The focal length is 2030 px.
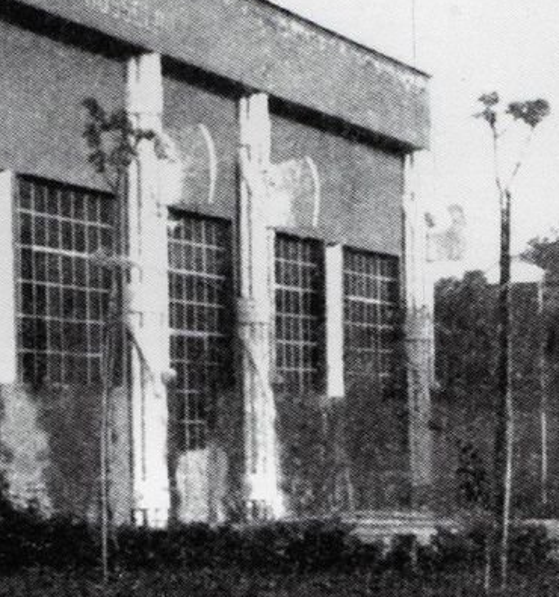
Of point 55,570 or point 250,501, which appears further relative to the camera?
point 250,501

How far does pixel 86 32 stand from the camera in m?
26.3

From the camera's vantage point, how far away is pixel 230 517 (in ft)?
97.0

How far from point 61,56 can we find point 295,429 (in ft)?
29.6

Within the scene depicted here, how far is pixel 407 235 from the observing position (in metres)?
38.0

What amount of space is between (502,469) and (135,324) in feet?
34.4

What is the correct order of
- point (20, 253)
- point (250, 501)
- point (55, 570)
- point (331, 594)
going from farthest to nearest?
point (250, 501), point (20, 253), point (55, 570), point (331, 594)

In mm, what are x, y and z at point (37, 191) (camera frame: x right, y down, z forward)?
(-3072, -1358, 25681)

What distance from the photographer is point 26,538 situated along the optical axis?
68.6 ft

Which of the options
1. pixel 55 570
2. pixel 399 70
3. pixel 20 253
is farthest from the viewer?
pixel 399 70

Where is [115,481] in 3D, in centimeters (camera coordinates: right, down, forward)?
(-217, 242, 2701)

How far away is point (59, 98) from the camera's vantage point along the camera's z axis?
2593cm

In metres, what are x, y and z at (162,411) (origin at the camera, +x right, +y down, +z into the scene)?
(-1.58, 1.53, 27.46)

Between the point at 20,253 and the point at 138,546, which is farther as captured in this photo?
the point at 20,253

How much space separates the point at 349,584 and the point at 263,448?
45.0 feet

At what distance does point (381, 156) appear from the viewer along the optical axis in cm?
3721

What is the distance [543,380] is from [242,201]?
26.2ft

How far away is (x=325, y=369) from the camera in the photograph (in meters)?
34.5

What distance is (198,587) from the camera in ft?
55.9

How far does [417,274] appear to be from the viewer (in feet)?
126

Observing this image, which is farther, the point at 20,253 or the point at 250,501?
the point at 250,501

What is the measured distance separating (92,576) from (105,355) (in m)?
3.24

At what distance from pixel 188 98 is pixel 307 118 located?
14.9 feet
